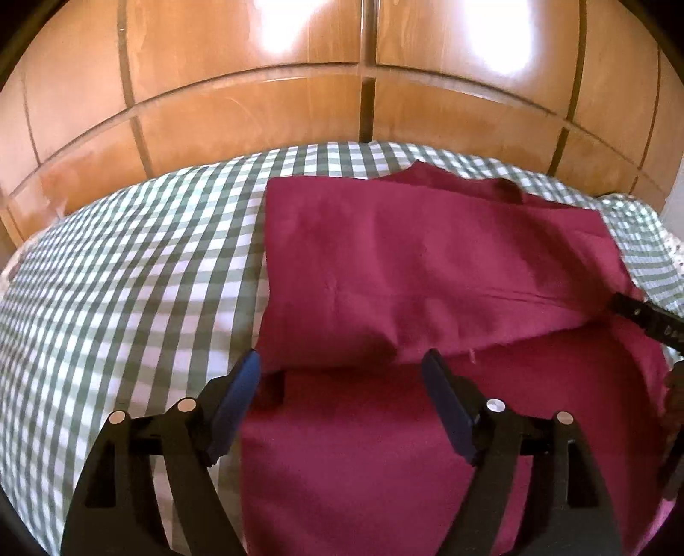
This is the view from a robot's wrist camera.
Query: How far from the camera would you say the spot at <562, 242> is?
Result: 16.9 cm.
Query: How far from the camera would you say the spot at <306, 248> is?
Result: 16.3 cm.
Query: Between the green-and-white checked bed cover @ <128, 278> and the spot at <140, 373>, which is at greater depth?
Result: The green-and-white checked bed cover @ <128, 278>.
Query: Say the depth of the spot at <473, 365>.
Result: 13.2 cm.
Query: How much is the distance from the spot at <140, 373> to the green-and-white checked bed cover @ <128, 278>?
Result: 10.6 cm.
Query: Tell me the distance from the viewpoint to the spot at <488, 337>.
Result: 13.5 cm.
